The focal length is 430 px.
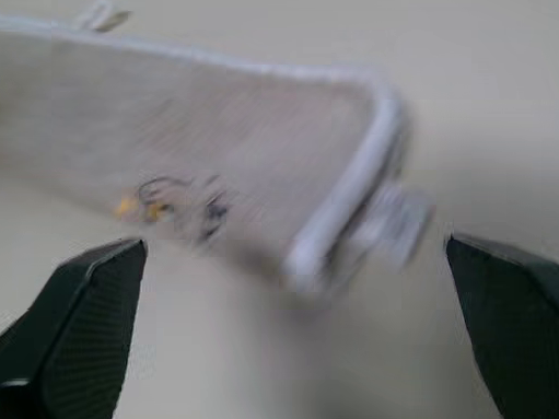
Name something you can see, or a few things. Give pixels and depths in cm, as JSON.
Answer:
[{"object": "towel", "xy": [240, 155], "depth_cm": 18.1}]

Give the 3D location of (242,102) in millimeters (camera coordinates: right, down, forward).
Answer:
(-17, -49, 199)

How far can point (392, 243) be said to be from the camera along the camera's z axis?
0.489ft

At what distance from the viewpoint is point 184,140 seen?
0.640ft

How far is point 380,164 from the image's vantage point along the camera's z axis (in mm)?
165

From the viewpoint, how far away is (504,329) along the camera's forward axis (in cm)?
7.9

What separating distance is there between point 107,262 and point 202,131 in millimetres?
126

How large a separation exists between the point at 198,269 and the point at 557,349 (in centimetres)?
11.5

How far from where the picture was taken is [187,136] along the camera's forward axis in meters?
0.20

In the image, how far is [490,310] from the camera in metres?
0.09

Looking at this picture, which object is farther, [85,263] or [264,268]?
[264,268]

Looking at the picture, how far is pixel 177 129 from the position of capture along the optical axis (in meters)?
0.20

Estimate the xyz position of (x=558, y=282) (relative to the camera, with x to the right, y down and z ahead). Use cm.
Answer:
(4.5, 1.2, 7.2)

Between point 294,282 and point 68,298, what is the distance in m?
0.09

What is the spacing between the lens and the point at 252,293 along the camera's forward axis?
0.15 m

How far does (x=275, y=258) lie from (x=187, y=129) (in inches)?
3.19

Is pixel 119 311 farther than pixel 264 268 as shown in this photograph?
No
